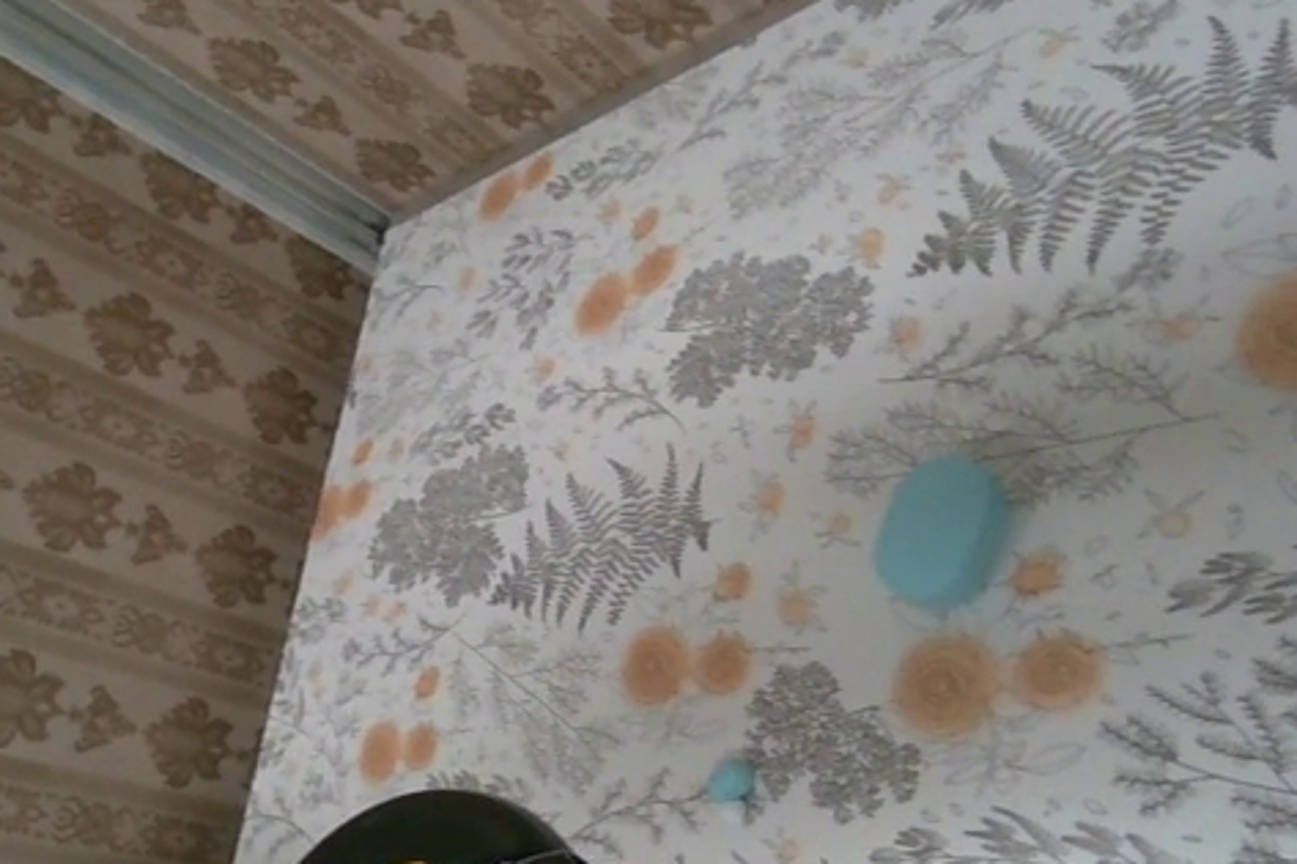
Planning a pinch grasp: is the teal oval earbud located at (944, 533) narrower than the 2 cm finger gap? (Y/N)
N
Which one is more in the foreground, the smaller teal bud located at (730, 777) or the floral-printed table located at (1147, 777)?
The floral-printed table
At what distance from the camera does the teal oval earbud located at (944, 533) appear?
Roughly 40.7 cm
